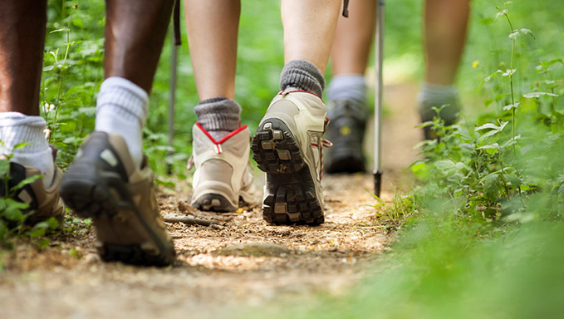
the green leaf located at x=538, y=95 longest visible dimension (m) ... 0.05
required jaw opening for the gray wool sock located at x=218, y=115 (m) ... 0.08
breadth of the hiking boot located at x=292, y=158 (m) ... 0.10
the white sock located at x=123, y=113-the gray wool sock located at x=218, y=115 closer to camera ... white sock
